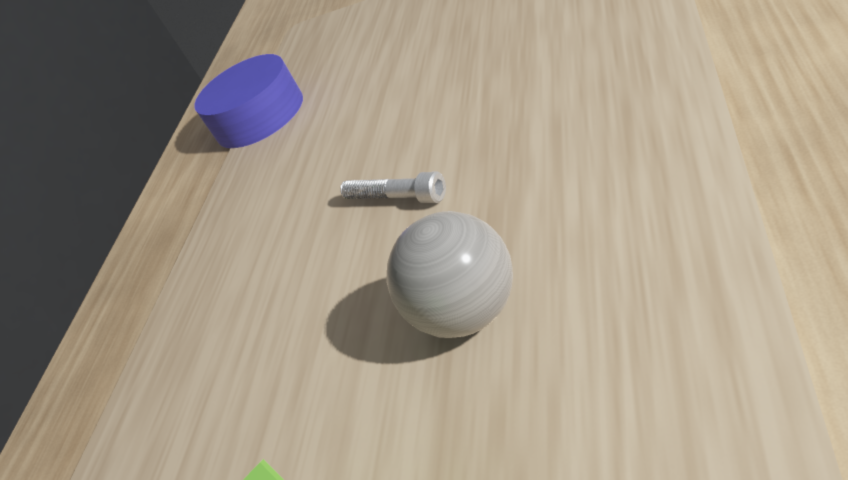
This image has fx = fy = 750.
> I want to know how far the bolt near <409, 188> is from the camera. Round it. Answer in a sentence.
The camera is separated from the bolt near <409, 188> by 0.30 meters.
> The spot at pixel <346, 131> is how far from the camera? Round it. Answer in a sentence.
The depth of the spot at pixel <346, 131> is 0.37 meters.
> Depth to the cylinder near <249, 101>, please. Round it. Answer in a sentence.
In camera coordinates, the cylinder near <249, 101> has a depth of 0.38 meters.
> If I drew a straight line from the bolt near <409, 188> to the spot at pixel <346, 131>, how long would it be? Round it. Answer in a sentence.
The direct distance between the bolt near <409, 188> and the spot at pixel <346, 131> works out to 0.08 meters.
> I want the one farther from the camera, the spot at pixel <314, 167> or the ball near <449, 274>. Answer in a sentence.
Between the spot at pixel <314, 167> and the ball near <449, 274>, the greater distance from the camera belongs to the spot at pixel <314, 167>.
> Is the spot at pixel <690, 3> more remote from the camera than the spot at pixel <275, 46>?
No
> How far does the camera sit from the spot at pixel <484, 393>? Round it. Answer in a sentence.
Looking through the camera, the spot at pixel <484, 393> is about 0.22 meters away.
